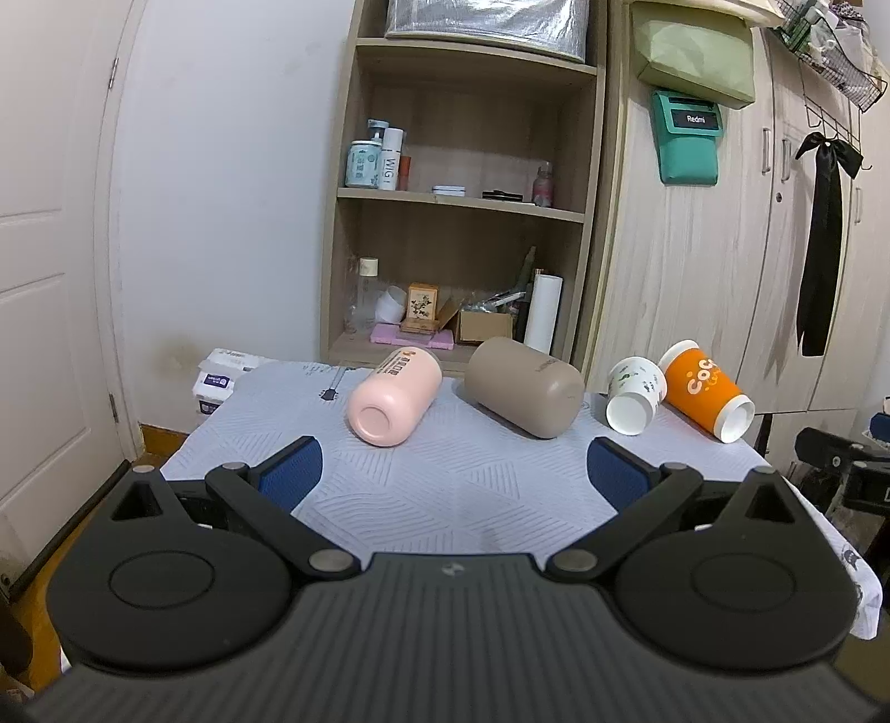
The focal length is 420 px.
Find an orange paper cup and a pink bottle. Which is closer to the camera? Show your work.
Orange paper cup: pixel (702, 392), depth ≈ 41.9 cm
Pink bottle: pixel (387, 405), depth ≈ 32.1 cm
Comparison: 32.1 < 41.9
Closer: pink bottle
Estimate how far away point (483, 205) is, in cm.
71.2
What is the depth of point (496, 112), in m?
0.892
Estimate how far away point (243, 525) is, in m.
0.069
